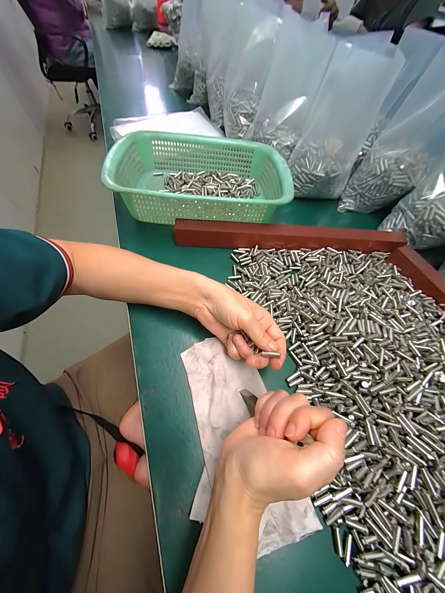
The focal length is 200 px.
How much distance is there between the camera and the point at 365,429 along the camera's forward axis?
0.218 metres

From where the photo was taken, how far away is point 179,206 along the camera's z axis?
1.043ft

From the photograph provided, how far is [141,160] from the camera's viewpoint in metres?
0.418

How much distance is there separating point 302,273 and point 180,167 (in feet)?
1.152

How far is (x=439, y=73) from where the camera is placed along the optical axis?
0.986ft

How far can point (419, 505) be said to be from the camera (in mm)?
192

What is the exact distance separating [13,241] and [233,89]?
22.56 inches

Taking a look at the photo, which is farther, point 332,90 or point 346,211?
point 346,211

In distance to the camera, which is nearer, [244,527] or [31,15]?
[244,527]

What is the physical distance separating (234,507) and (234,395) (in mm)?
103

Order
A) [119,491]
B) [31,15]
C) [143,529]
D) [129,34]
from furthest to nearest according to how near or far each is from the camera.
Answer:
[31,15] > [129,34] > [119,491] > [143,529]

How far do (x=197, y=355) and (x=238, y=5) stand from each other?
28.64 inches

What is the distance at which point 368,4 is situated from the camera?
2.908 ft

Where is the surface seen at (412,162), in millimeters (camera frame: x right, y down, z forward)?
(346, -243, 372)

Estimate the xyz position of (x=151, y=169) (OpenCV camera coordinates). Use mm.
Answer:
(-154, -275, 443)

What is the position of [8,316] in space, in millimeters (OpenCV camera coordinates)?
(-196, 18, 188)

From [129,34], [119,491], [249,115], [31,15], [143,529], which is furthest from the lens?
[31,15]

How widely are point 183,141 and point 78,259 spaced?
1.068ft

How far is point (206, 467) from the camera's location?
0.205 meters

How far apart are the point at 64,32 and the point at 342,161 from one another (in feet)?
7.187

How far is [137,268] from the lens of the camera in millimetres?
261

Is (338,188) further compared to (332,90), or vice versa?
(338,188)

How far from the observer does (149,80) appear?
112.7 centimetres
